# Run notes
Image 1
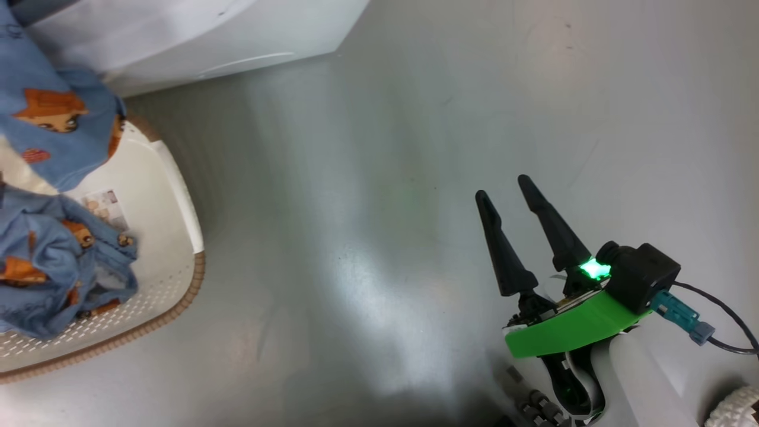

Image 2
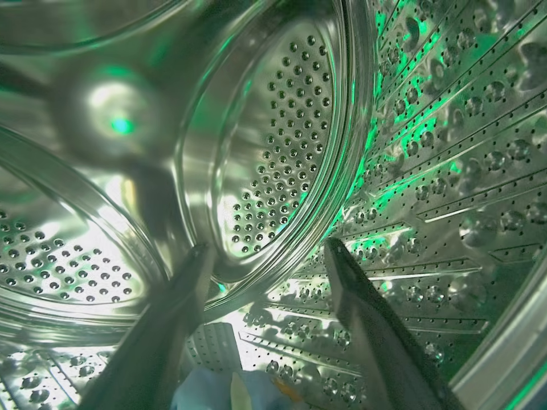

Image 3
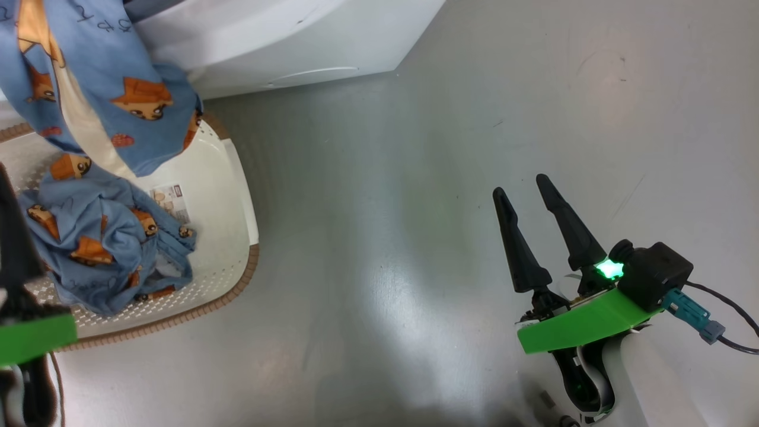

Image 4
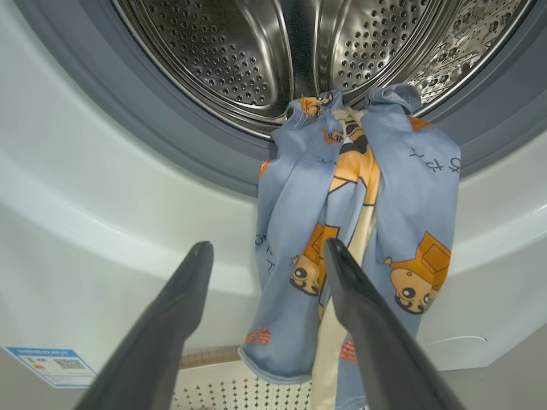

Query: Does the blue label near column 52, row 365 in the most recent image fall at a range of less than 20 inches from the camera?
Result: Yes.
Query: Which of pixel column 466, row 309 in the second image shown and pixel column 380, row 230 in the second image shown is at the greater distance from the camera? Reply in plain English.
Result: That's pixel column 380, row 230 in the second image shown.
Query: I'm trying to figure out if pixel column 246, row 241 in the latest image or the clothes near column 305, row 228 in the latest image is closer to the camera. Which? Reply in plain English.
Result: Pretty sure it's the clothes near column 305, row 228 in the latest image.
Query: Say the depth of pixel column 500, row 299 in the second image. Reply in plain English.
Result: 7.0 inches or so.
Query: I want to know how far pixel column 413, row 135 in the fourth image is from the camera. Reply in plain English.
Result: Roughly 6.8 inches from the viewpoint.
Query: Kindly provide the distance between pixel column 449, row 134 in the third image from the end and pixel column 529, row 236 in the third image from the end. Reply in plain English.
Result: It's about 3.5 inches.
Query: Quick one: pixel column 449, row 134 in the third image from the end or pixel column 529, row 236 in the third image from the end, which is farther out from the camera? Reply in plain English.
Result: Farther: pixel column 449, row 134 in the third image from the end
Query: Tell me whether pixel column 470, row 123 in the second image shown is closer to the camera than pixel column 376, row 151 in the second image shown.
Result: Yes.
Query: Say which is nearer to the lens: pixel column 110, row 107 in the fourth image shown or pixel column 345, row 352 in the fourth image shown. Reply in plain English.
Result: Pixel column 110, row 107 in the fourth image shown is closer to the camera.
